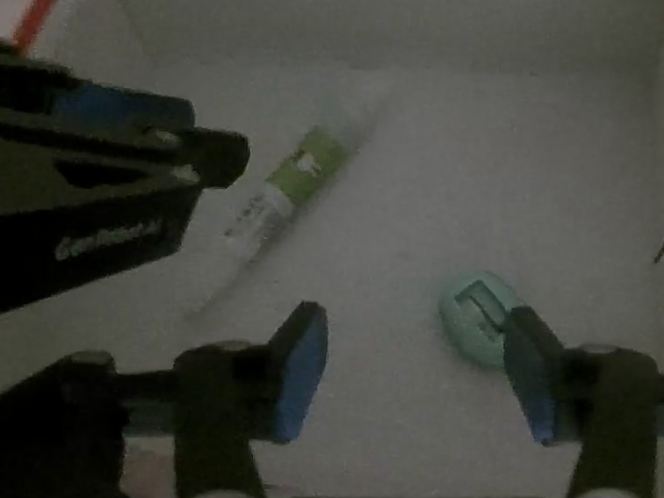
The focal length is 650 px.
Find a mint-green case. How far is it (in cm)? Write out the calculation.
Position in the image: (472, 315)
Opposite edges: (465, 359), (487, 272)
Span in the image = √((487 - 465)² + (359 - 272)²) = 90 px
True span ≈ 3.5 cm
Distance from the camera = focal length · true span / span in the image = 650 · 3.5 / 90 = 25.3 cm
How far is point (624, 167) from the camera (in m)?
0.29
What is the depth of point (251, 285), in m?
0.28
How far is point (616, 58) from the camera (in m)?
0.30
